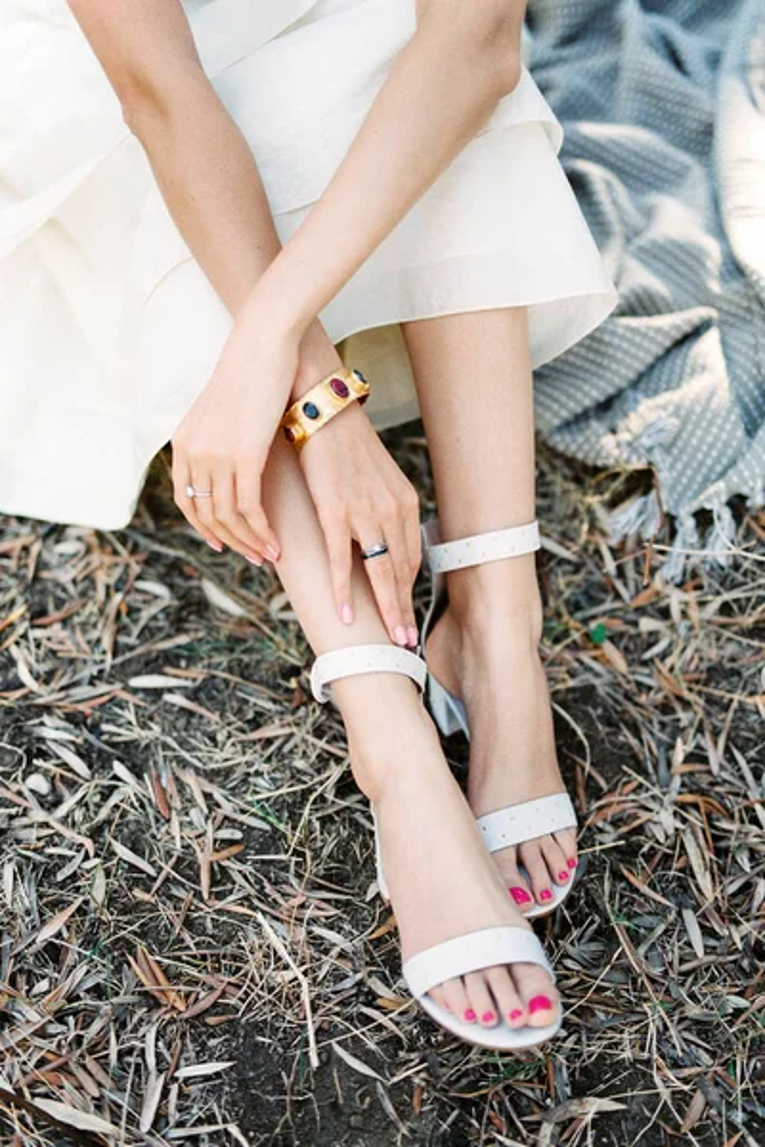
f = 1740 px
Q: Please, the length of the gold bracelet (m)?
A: 0.060 m
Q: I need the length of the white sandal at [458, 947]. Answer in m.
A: 0.257 m
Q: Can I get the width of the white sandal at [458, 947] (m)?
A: 0.087 m
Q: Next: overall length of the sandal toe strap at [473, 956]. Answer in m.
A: 0.082 m
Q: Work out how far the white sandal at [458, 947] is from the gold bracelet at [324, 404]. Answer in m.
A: 0.342 m
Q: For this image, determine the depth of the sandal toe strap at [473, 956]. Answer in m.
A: 1.036 m
